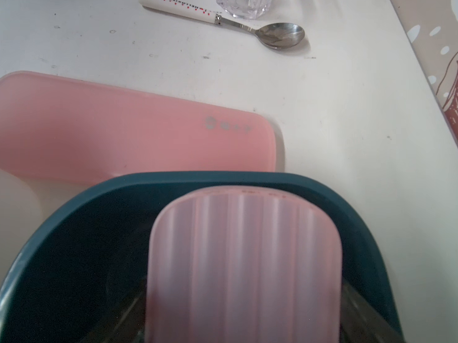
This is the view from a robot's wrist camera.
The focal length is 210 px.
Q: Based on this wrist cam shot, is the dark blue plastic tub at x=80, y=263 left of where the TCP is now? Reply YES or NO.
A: YES
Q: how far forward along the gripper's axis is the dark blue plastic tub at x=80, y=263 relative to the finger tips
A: About 0.012 m
